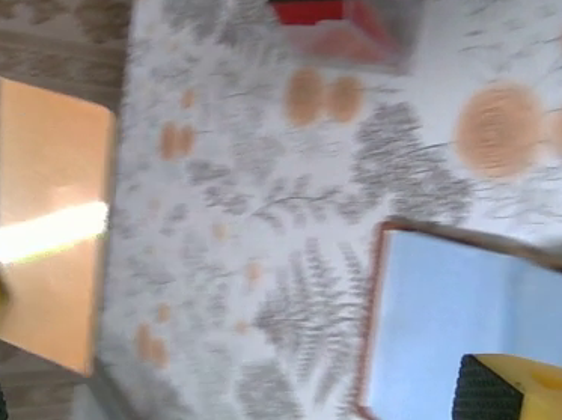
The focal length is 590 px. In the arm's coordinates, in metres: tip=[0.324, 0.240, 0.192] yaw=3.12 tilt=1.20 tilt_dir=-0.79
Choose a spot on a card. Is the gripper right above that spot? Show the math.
Card: pixel (45, 237)
Spot straight below the gripper: right of the picture
Error right in the picture ≈ -0.083 m
Error up in the picture ≈ 0.033 m
Picture right, in the arm's axes = (cos(yaw), sin(yaw)) = (cos(3.12), sin(3.12)) = (-1.000, 0.022)
Picture up, in the arm's axes = (-sin(yaw), cos(yaw)) = (-0.022, -1.000)
Move = error right · picture right + error up · picture up = -0.083 · (-1.000, 0.022) + 0.033 · (-0.022, -1.000) = (0.082, -0.035) m
New position = tip + move = (0.324, 0.240) + (0.082, -0.035) = (0.406, 0.205) m
Length of the move = √(0.082² + (-0.035)²) = 0.089 m
Lined up (within 0.02 m)? 0.089 ≥ 0.02, so no
